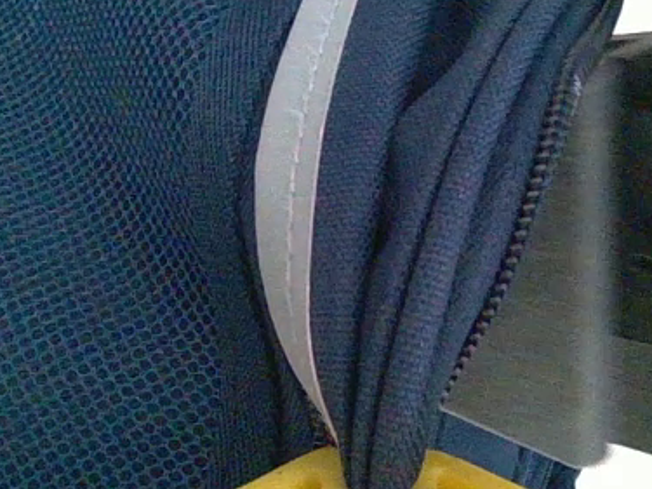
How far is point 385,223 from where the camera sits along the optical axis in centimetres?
8.0

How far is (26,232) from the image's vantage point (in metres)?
0.129

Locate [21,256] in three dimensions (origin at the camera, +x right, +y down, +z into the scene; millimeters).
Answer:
(-55, 2, 127)

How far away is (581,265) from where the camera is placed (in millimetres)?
93

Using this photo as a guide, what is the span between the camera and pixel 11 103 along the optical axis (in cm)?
13.9

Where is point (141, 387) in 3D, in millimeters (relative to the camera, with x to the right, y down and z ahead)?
(-31, 24, 117)

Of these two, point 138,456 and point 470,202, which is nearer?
point 470,202

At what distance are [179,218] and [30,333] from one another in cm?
3.2

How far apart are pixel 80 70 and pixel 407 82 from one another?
0.262 ft

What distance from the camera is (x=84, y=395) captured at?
0.117m

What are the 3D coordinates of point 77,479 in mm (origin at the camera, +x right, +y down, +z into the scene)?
(-39, 37, 111)

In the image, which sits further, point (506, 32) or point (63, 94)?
point (63, 94)

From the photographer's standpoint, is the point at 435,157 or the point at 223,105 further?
the point at 223,105

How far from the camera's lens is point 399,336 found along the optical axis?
0.239ft

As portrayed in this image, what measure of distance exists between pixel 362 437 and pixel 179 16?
85 millimetres

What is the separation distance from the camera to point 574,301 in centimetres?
9.5

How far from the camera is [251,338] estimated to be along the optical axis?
0.356ft

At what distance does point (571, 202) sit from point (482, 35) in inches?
1.11

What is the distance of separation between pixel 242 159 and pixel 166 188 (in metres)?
0.021

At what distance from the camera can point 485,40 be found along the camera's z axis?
7.8cm
